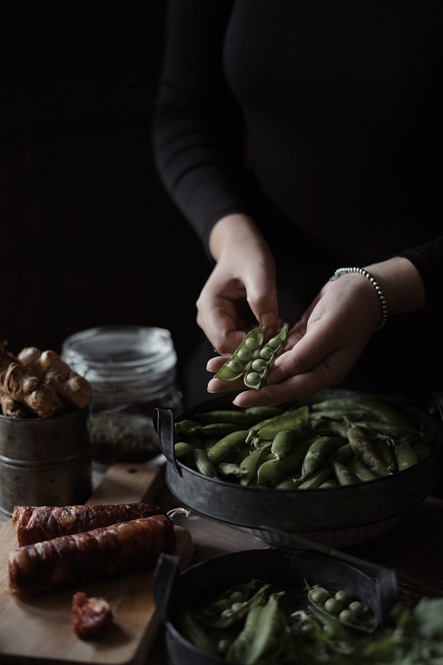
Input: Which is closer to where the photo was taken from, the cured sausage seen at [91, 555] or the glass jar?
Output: The cured sausage
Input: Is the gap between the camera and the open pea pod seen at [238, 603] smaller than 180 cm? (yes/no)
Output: Yes
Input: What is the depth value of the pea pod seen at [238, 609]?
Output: 84.5 cm
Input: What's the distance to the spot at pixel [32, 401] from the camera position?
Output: 99.7 cm
